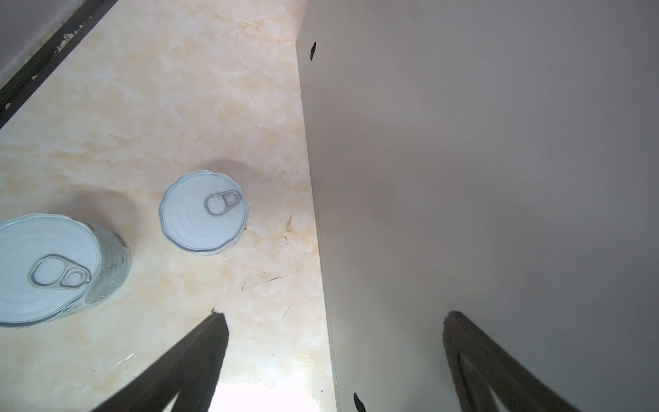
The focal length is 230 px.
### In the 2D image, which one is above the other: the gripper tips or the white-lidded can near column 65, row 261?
the white-lidded can near column 65, row 261

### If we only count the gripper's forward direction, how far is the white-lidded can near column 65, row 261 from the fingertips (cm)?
roughly 7.4 centimetres

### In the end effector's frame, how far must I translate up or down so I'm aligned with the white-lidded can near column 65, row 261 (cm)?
down 3.0 centimetres

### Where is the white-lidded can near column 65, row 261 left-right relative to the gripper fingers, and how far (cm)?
left 19.8 centimetres

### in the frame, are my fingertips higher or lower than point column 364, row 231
lower

